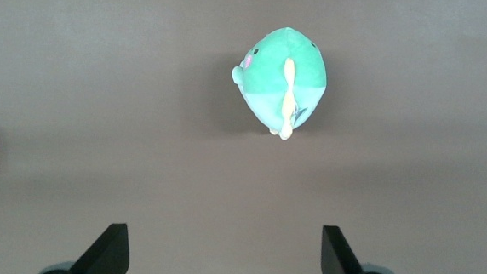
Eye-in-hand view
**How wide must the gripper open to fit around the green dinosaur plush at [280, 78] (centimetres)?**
10.9 cm

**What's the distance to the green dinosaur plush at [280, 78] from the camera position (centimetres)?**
37.5 cm

